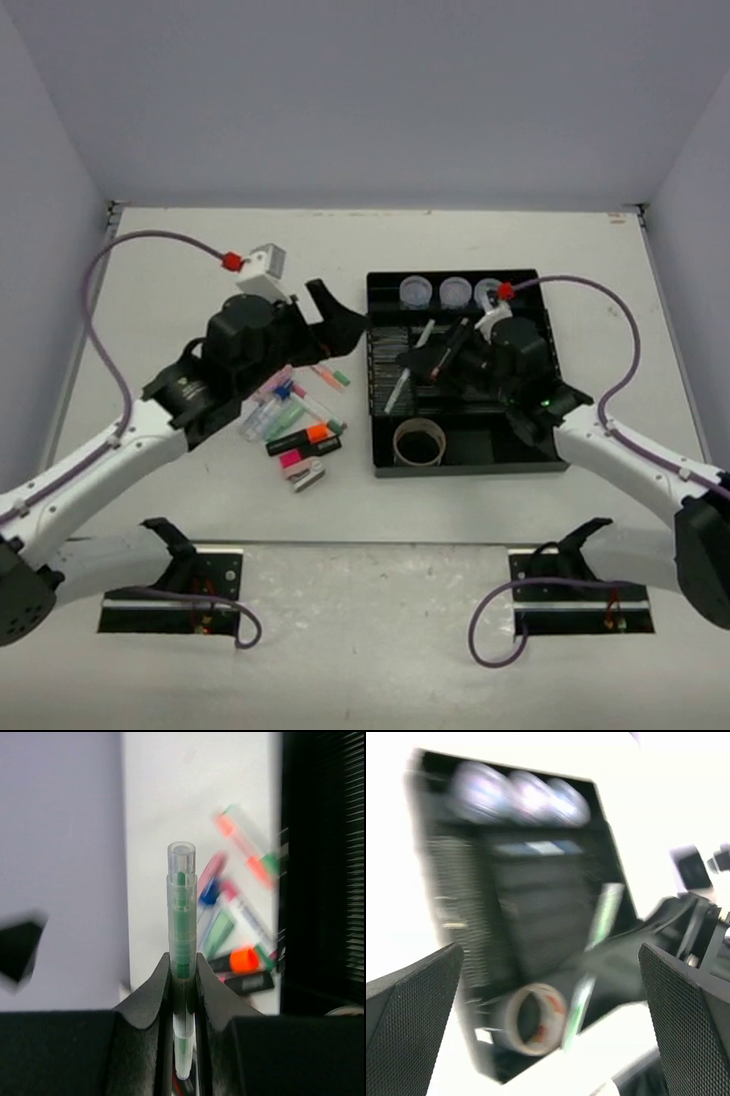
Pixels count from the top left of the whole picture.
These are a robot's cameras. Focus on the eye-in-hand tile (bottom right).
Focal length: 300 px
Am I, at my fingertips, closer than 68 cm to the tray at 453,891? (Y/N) Y.
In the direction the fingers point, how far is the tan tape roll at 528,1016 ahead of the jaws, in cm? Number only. 7.5
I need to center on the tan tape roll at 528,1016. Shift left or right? left
